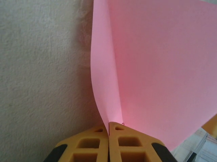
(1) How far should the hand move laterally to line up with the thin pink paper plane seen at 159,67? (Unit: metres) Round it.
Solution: The side-to-side move that centers the gripper on the thin pink paper plane seen at 159,67 is 0.04 metres to the right.
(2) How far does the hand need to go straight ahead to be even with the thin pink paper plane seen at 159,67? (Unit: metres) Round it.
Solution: Along the tool axis, the thin pink paper plane seen at 159,67 sits beyond the tool tip by 0.03 metres.
